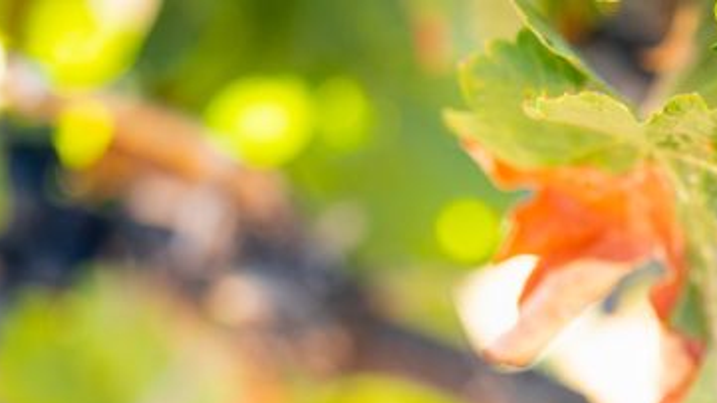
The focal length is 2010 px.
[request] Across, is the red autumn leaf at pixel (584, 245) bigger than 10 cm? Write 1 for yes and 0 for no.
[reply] 0
